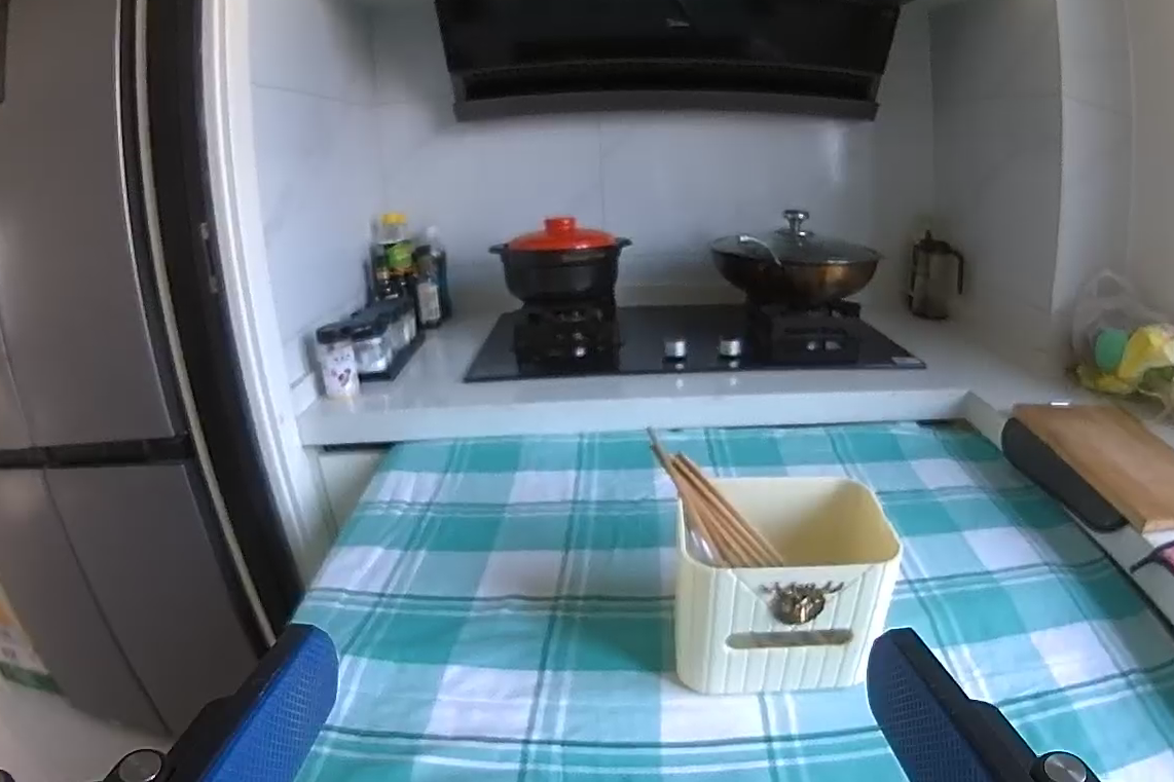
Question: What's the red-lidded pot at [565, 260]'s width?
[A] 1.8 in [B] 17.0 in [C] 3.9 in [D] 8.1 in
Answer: [D]

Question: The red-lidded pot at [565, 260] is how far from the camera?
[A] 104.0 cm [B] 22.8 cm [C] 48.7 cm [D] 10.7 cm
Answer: [A]

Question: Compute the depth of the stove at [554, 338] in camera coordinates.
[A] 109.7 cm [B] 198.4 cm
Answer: [A]

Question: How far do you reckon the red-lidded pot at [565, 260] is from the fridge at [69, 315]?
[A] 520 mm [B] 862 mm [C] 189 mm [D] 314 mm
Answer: [B]

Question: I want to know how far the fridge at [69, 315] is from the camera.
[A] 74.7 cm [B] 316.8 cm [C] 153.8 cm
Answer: [A]

